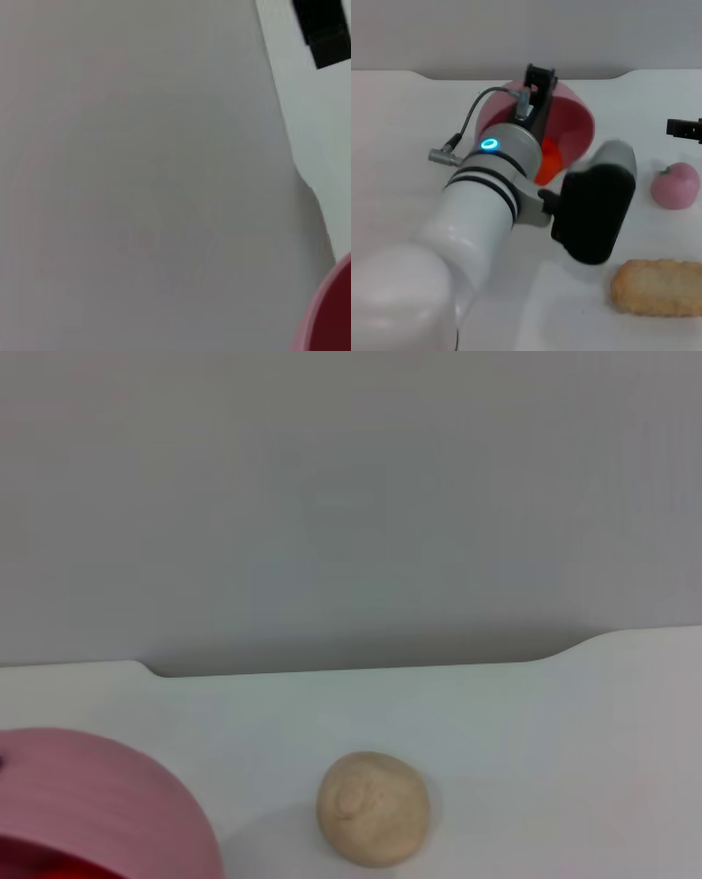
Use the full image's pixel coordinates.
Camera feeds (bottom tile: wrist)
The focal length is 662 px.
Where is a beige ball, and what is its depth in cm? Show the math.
Pixel: (373, 808)
Endpoints: (316, 809), (430, 809)
Span in the image = 430 - 316 = 114 px
Physical span ≈ 6.2 cm
Distance = focal length * physical span / span in the image = 662 * 6.2 / 114 = 36.0 cm
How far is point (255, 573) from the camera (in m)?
0.484
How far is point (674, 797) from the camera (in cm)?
33.8
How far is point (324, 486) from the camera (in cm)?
41.2
